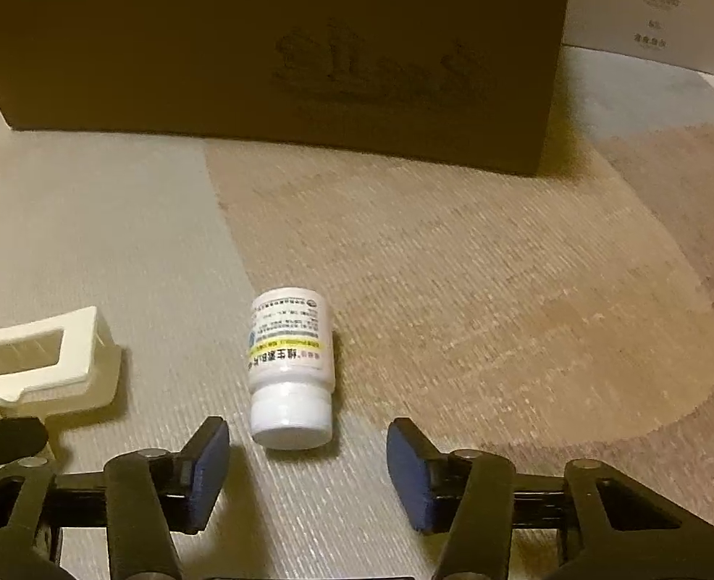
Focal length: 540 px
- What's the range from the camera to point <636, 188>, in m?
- 0.236 m
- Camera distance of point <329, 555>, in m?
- 0.147 m
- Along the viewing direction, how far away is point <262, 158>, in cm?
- 26.1 cm
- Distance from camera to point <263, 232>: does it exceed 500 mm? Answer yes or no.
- no
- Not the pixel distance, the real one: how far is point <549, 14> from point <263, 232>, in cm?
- 14.9 cm
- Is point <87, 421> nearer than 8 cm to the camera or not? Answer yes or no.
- no
